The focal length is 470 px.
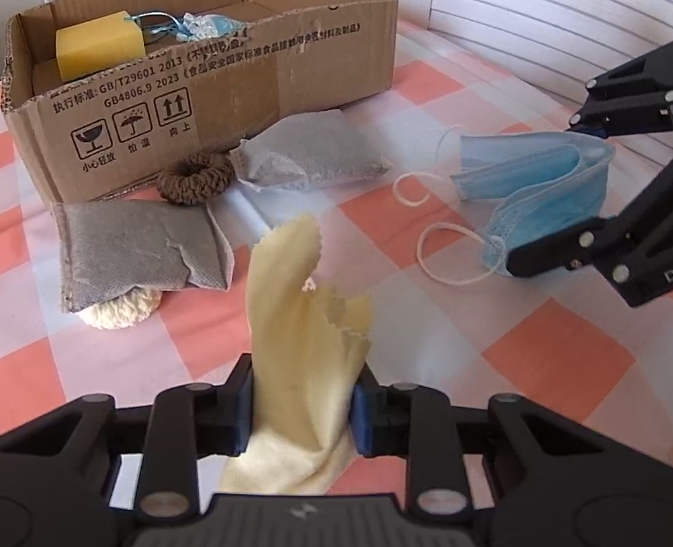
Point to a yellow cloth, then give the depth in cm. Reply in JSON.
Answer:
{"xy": [302, 309], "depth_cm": 14.3}

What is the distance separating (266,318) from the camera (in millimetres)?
142

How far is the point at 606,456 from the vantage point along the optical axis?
0.066m

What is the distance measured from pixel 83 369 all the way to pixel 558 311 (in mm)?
221

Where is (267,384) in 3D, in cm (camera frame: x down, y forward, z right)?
(3.0, 12.4, -1.8)

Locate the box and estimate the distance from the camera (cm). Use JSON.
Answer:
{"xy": [207, 107], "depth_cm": 24.7}

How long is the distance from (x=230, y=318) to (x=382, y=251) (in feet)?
0.267

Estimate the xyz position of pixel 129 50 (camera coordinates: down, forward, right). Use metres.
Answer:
(-0.167, 0.302, -0.153)

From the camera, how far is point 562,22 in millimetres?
387

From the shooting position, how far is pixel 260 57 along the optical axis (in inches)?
9.64

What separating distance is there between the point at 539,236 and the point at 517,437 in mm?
156

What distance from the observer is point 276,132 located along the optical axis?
0.259 metres

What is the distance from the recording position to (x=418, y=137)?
0.979 ft

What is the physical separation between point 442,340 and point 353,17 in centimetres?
19.9

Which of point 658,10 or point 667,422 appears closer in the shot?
point 667,422

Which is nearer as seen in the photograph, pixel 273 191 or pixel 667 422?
pixel 667 422

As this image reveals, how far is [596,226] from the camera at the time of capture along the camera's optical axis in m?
0.170

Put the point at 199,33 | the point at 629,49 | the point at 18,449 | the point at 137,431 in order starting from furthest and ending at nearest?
1. the point at 629,49
2. the point at 199,33
3. the point at 137,431
4. the point at 18,449

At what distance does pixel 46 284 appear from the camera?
210 mm
